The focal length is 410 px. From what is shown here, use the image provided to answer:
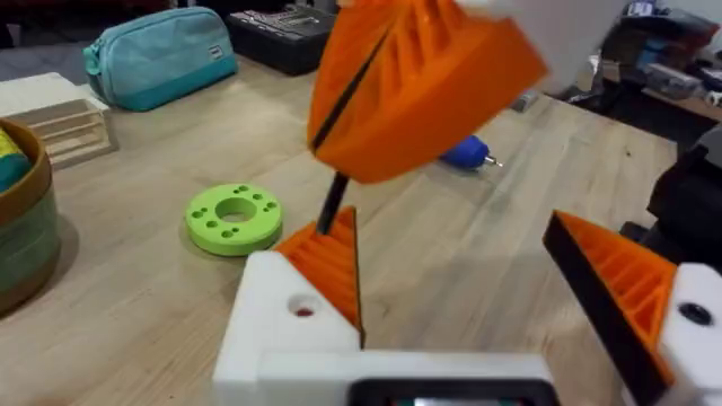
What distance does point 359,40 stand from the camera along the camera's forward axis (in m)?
0.12

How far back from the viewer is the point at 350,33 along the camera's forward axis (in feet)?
0.42

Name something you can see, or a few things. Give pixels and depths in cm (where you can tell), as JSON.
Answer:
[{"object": "bright green ring disc", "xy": [235, 217]}, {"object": "teal pouch", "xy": [158, 56], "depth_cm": 54.4}]

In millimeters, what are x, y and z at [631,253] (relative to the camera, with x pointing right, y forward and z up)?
(92, 138, -15)

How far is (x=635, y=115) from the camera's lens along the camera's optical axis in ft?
4.99

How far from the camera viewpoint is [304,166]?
0.51 m

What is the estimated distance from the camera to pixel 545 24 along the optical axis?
82 mm

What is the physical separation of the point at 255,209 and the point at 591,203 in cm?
44.1

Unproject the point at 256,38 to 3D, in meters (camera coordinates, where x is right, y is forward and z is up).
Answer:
(-0.174, 0.709, 0.290)

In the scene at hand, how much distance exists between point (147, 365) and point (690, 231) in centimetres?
40.0

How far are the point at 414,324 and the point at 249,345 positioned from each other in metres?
0.23

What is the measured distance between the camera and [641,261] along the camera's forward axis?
0.442ft

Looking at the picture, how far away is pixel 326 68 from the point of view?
0.421 feet

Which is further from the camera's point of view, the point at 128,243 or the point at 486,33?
the point at 128,243

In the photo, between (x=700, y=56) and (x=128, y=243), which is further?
(x=700, y=56)

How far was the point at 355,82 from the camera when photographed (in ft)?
0.36

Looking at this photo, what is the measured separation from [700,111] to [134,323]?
1.88 metres

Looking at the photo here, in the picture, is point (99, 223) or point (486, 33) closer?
point (486, 33)
